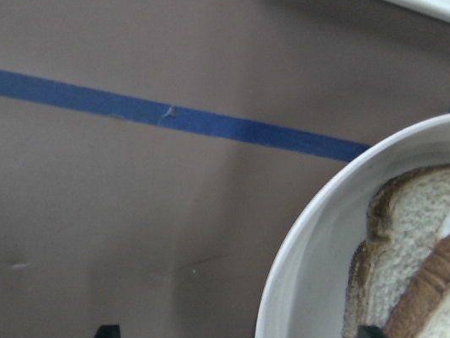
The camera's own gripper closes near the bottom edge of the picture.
[request] Looking down from my wrist, is the bread seen at (402, 291) off to my left?
(1) No
(2) Yes
[reply] 1
[request] Report the distance the bread seen at (402, 291) lies ahead of the fingertips along the gripper's heading. [m]
[reply] 0.017 m
[request] In the image seen by the wrist camera, must the arm shift upward or downward to aim at the bread seen at (402, 291)?
(1) down
(2) up
[reply] 2
